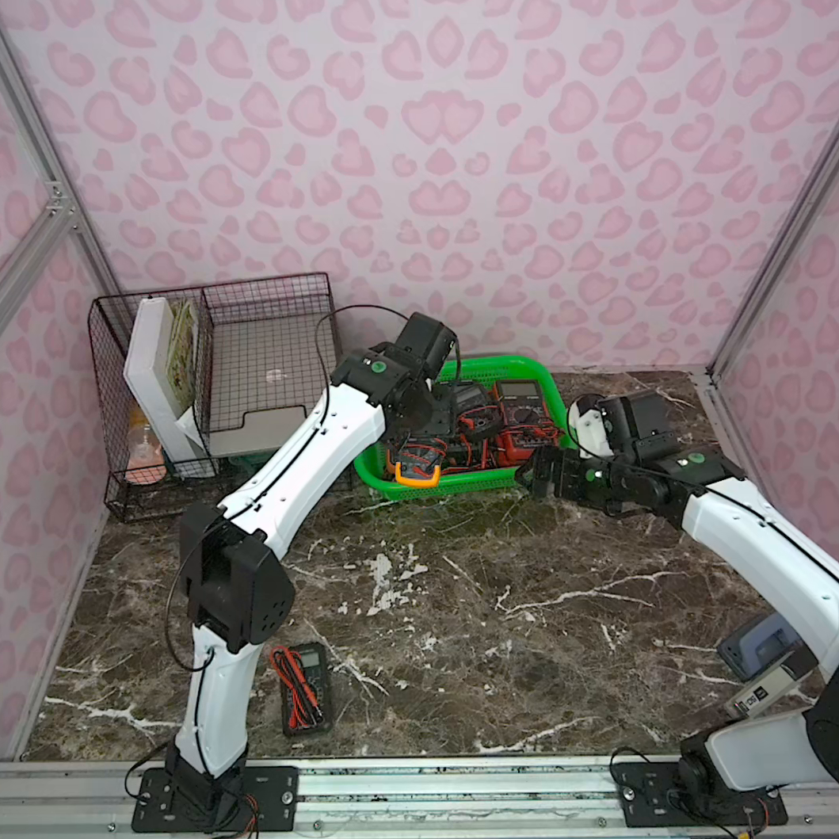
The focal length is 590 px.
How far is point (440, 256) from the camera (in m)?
1.070
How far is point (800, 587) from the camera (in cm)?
47.3
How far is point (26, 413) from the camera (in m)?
0.886
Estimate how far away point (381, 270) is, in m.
1.088
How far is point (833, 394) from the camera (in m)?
0.964
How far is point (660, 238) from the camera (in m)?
1.041
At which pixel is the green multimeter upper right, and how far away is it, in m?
(479, 417), 0.977 m
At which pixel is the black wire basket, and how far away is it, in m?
(182, 378), 0.976 m
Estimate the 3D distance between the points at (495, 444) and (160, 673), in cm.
63.8
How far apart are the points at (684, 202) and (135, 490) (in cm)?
106.2
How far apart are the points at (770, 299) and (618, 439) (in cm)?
64.8
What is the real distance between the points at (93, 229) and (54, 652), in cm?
68.8
